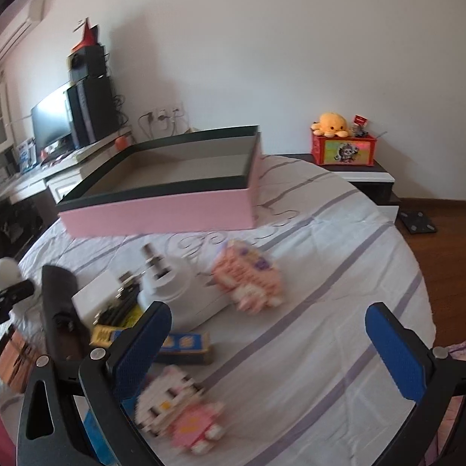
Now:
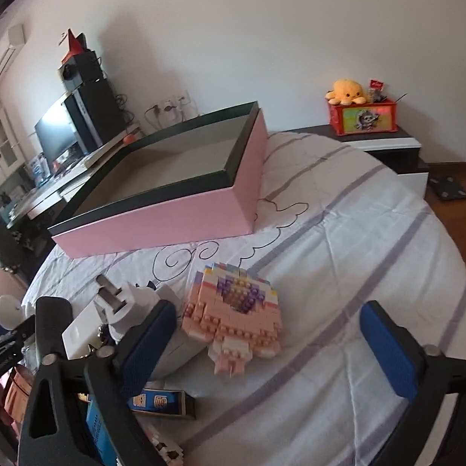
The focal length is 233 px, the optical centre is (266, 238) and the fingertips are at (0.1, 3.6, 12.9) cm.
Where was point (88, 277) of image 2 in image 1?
[95, 253]
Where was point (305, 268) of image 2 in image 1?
[297, 253]
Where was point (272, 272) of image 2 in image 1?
[272, 254]
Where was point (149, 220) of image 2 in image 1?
[162, 209]
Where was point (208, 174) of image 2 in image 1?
[222, 177]
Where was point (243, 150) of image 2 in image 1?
[252, 165]
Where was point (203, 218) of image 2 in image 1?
[217, 212]
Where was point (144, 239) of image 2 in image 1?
[155, 225]
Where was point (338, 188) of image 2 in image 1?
[322, 202]
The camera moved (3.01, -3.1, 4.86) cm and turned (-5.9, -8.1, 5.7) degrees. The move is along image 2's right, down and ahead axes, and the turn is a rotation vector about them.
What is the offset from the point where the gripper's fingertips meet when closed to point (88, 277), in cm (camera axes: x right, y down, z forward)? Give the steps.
Same point in image 1: (95, 253)
Lens distortion: too large to triangulate
Depth ~ 20.1 cm
Right of the camera ~ -19.9 cm
Down from the camera ~ 4.4 cm
Offset = (right, down, depth) - fingertips = (-19.9, 4.4, 20.1) - (0.1, 3.6, 12.9) = (-20.0, 0.8, 7.2) cm
Between the fingers? no
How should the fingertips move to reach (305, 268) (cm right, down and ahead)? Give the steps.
Same point in image 1: (297, 253)
Lens distortion: small
Corrected for the turn = (297, 253) rotated by (5.9, 8.1, -5.7) degrees = (332, 224)
Parallax in y = 224 - 268 = -44 px
Pixels from centre = 224 - 238 = -14 px
Depth = (focal length * move down - pixels from centre * move ahead) / parallax = (233 * (-3.1) - (-14) * 4.86) / (-44) = (-722.3 - (-68.04)) / (-44) = -654.26 / (-44) = 14.9 cm
Right of the camera = (x - centre x) * depth / focal length = (305 - 266) * 14.9 / 233 = 2.5 cm
Down from the camera = (y - centre y) * depth / focal length = (268 - 238) * 14.9 / 233 = 1.9 cm
Offset = (right, down, depth) - fingertips = (2.5, 1.9, 14.9) - (0.1, 3.6, 12.9) = (2.4, -1.7, 2.0) cm
Between the fingers? no
